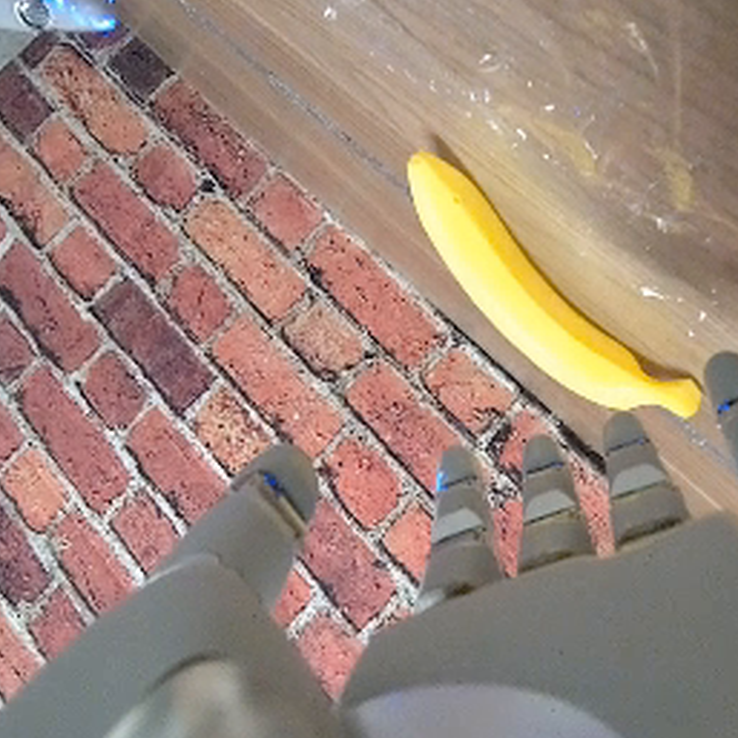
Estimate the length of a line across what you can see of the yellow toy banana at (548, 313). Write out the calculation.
Physical size ≈ 15.4 cm
Opposite edges: (412, 190), (653, 407)
Size in the image = sqrt((653 - 412)^2 + (407 - 190)^2) = 324 px
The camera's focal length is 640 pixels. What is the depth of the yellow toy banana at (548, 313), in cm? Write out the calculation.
Depth = focal length * physical size / size in the image = 640 * 15.4 / 324 = 30.4 cm
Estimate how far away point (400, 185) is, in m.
0.414
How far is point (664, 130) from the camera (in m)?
0.171
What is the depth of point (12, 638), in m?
0.710
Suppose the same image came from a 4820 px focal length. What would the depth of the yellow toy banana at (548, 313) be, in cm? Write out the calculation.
Depth = focal length * physical size / size in the image = 4820 * 15.4 / 324 = 229.1 cm
